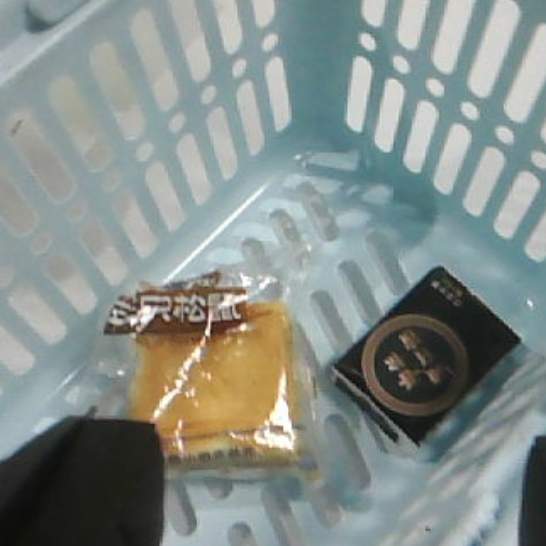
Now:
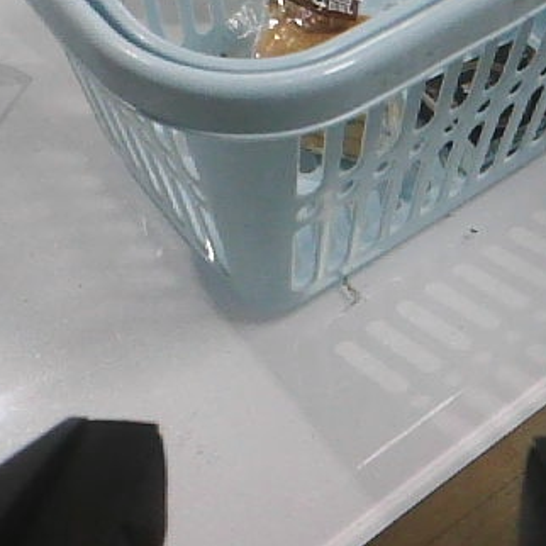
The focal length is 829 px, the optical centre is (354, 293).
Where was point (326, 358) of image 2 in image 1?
out of view
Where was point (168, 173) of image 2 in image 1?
out of view
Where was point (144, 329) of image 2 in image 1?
out of view
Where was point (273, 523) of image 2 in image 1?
out of view
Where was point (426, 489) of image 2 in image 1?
out of view
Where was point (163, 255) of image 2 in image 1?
out of view
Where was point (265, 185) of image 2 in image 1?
out of view
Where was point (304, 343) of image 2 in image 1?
out of view
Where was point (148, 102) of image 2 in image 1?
out of view
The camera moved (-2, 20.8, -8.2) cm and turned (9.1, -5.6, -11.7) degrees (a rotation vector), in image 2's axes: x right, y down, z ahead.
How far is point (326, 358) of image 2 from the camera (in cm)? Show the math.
Same point in image 1: out of view, so can't triangulate
Estimated depth ≈ 39.8 cm
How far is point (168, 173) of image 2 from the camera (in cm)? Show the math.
Same point in image 1: out of view, so can't triangulate
Estimated depth ≈ 35.7 cm
